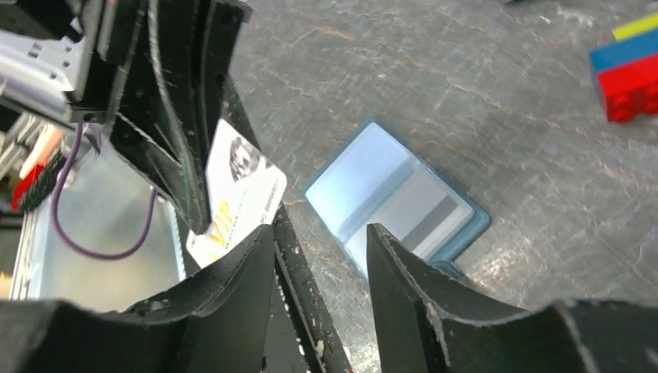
Let me know whether the holder seen at <377, 183> is farther from the camera than 65 centimetres. True or false? false
Find the distance between the spot at <26, 203> and the camera. No need to be exact. Don't use digits. eighty-three centimetres
which is nearer, the spot at <383, 244> or the spot at <280, 89> the spot at <383, 244>
What's the distance to the spot at <306, 153> from the camera position? No need to be exact. Don't use digits. forty-two centimetres
What's the distance to the spot at <430, 361> from the camera position? No need to be exact. Don't use digits. six centimetres
What is the distance between the camera and the spot at <214, 18>? No need to be exact. Don't use digits. nineteen centimetres
Estimate how far the holder seen at <377, 183> lies from the spot at <306, 153> in the physical scene. No need to be exact. Don't use digits. eleven centimetres
How far is the spot at <92, 137> from where the picture was taken? No need to be exact. Don't use digits. seventy-seven centimetres
